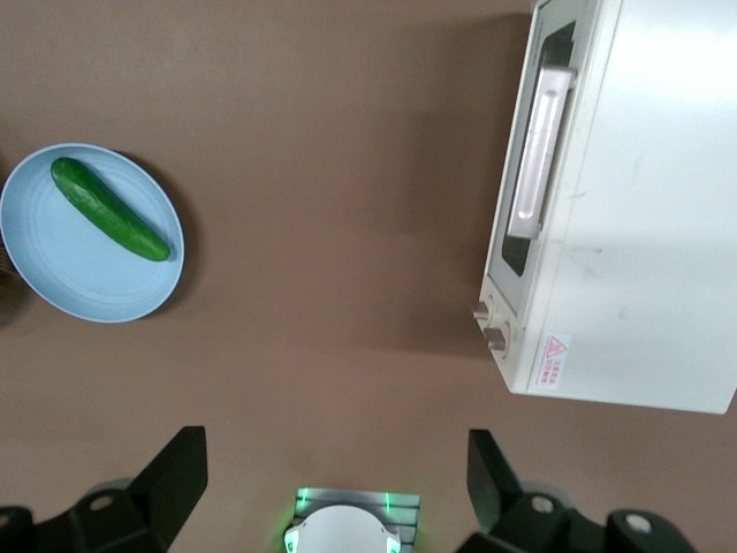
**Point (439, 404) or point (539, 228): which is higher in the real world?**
point (539, 228)

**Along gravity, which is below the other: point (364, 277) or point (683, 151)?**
point (364, 277)

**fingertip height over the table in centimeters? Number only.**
42.4

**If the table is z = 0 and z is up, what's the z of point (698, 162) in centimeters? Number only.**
21.0

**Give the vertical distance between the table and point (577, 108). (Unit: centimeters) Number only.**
20.3

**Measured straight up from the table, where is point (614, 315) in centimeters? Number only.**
20.9

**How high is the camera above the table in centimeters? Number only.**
55.4

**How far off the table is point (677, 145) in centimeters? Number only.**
21.0

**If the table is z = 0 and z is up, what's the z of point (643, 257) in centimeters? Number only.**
20.9

